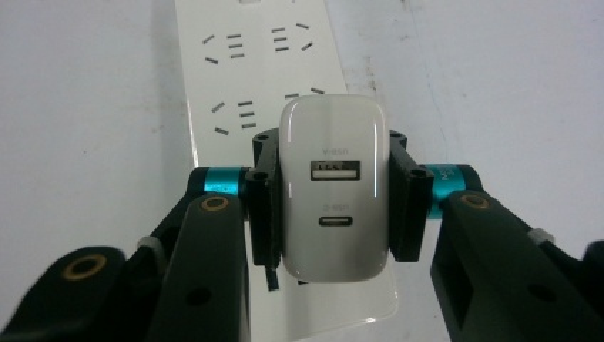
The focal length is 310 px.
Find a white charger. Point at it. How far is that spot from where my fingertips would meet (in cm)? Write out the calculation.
Where the fingertips would meet: pixel (325, 194), depth ≈ 11.2 cm
White charger: pixel (334, 137), depth ≈ 9.7 cm
Forward = object depth - fingertip depth = 9.7 - 11.2 = -1.5 cm
Right of the fingertips ≈ 0.1 cm
Down from the fingertips ≈ -1.9 cm
Straight-line distance = √(forward² + right² + down²) = √((-1.5)² + 0.1² + (-1.9)²) = 2.4 cm
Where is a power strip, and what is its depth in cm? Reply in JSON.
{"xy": [258, 53], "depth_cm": 17.1}
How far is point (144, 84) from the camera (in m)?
0.20
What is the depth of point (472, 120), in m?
0.20
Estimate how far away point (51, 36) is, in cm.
20.0
